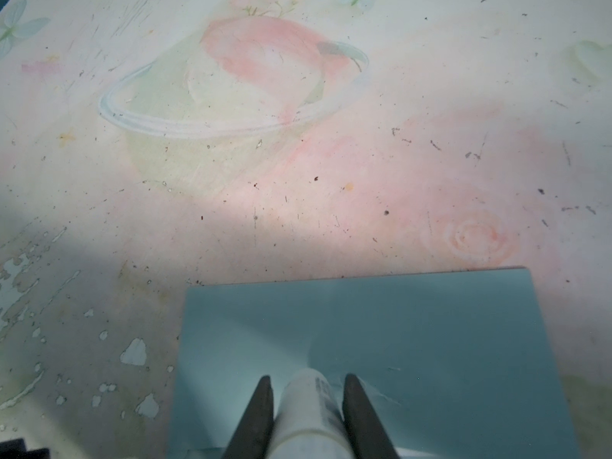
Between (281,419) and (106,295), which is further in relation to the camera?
(106,295)

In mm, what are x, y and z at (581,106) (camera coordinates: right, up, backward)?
(186, 79, -181)

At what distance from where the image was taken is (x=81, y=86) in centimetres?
29.6

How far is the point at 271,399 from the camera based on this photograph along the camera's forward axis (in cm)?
8.0

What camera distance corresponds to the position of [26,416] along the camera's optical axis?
0.594 feet

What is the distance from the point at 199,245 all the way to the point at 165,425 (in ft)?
0.369

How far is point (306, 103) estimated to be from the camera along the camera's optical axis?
226 mm

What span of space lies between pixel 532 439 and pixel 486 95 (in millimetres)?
205

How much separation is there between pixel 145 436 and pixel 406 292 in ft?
0.615

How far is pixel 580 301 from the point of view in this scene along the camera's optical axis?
14.3cm

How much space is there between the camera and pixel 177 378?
170mm

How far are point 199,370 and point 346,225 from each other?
13.5 centimetres

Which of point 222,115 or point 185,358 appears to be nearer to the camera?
point 185,358

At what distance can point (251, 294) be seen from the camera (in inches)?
7.04

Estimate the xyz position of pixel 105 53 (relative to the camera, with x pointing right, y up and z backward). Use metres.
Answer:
(-0.232, 0.190, -0.308)

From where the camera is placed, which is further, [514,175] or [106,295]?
[106,295]

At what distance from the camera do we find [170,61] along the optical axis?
11.02 inches
